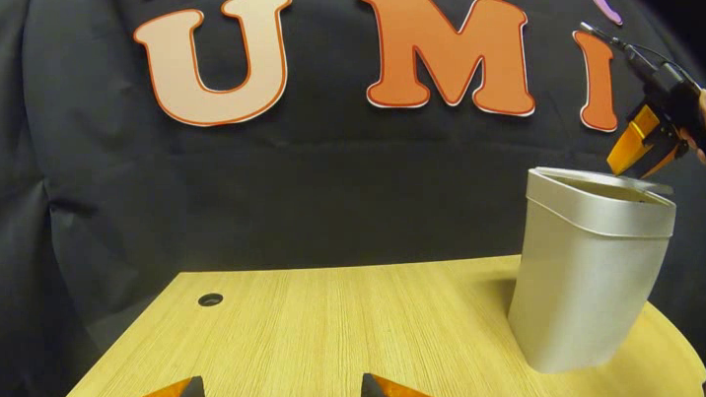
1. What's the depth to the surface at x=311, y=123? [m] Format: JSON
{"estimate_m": 0.581}
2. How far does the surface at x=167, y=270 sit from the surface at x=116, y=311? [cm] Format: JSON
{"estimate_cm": 19.2}
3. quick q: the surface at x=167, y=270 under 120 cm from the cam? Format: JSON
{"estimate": true}
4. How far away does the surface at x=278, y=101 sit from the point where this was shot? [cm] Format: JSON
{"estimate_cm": 56.3}
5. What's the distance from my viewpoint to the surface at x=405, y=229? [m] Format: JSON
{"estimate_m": 0.655}
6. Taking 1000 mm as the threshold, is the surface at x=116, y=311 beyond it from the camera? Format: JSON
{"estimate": false}
